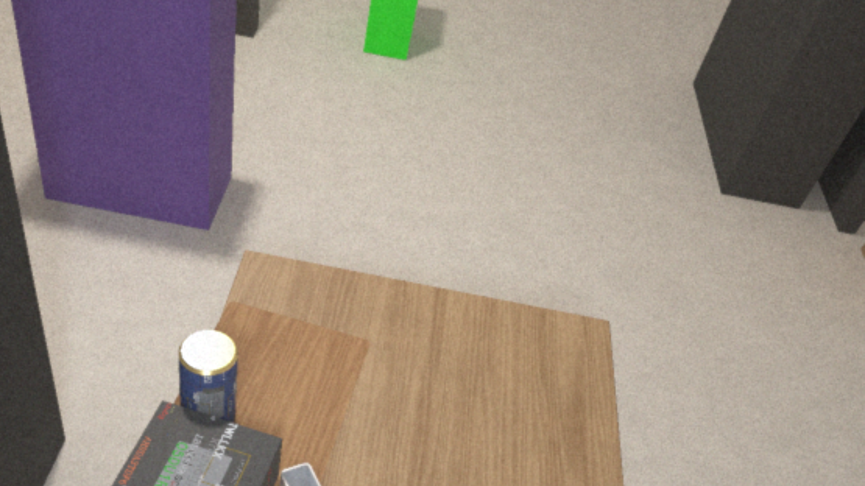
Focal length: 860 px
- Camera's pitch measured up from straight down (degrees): 50
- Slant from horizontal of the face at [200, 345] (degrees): 0
